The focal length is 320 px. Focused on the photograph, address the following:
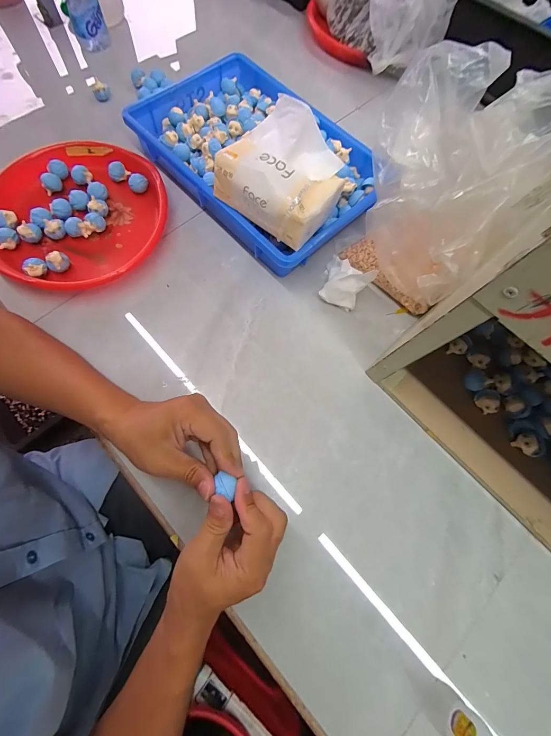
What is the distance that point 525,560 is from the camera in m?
0.388

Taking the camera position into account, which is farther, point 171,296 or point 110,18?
point 110,18

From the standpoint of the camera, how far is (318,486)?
38.8 cm

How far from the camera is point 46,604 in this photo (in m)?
0.328

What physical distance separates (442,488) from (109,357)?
0.438 m

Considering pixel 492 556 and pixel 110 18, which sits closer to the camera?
pixel 492 556

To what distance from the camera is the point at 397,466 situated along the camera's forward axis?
406 millimetres

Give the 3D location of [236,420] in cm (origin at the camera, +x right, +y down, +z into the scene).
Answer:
(-5.1, 6.2, 40.1)

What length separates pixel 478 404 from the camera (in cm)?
41.6

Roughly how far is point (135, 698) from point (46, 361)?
324 millimetres

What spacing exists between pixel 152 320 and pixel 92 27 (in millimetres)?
567

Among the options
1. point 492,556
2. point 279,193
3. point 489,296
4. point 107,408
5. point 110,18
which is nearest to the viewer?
point 489,296

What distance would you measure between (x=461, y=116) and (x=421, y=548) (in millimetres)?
476

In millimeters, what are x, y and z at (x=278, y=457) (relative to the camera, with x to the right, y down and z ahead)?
(1, 103, 394)

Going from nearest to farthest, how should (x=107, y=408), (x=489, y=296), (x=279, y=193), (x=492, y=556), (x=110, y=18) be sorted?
(x=489, y=296) < (x=107, y=408) < (x=279, y=193) < (x=492, y=556) < (x=110, y=18)

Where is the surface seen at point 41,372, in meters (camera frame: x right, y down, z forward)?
(-0.249, 0.002, 0.326)

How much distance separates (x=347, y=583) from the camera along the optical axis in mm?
364

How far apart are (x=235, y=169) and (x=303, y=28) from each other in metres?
0.474

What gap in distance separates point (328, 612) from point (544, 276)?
36.3 centimetres

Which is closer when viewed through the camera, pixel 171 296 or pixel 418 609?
pixel 418 609

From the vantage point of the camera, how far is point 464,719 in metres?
0.331

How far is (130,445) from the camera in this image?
306 mm

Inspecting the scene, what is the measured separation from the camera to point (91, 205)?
42.5 cm
